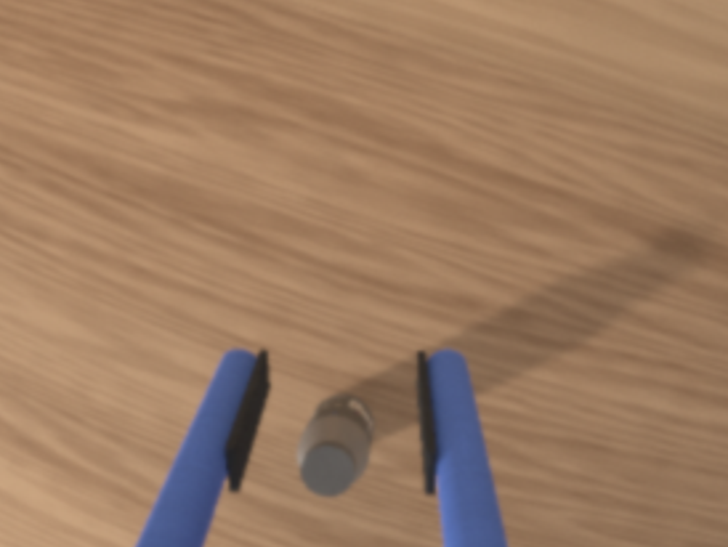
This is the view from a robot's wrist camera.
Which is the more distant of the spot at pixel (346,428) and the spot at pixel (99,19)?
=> The spot at pixel (99,19)
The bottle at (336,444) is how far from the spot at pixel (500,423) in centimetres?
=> Approximately 15.5 cm
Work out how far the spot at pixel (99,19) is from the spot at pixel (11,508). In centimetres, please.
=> Approximately 39.1 cm
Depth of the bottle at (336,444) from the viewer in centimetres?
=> Approximately 41.3 cm
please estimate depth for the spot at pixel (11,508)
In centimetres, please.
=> Approximately 54.0 cm
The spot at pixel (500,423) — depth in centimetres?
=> Approximately 52.1 cm
